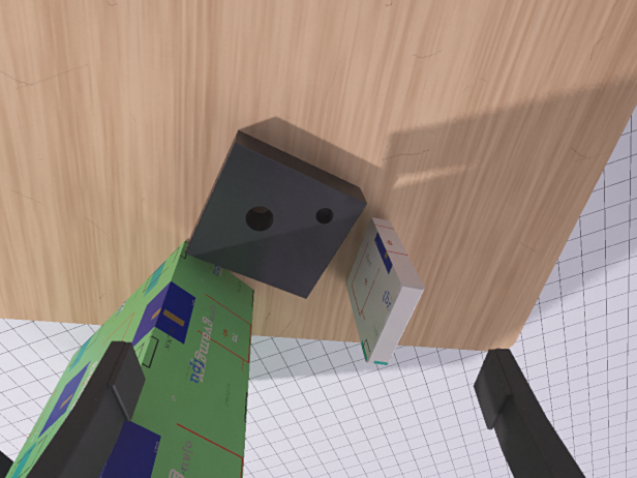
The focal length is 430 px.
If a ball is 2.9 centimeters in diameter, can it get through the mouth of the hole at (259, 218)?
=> no
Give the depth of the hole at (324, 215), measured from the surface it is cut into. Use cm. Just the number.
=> 0.7
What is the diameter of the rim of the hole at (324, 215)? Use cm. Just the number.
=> 0.9
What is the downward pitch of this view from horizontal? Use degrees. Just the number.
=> 59
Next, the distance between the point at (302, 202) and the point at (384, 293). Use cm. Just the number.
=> 5.6
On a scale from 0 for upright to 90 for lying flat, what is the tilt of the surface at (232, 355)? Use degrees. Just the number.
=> 0
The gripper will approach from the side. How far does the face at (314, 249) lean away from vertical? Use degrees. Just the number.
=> 90
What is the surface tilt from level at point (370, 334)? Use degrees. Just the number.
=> 90
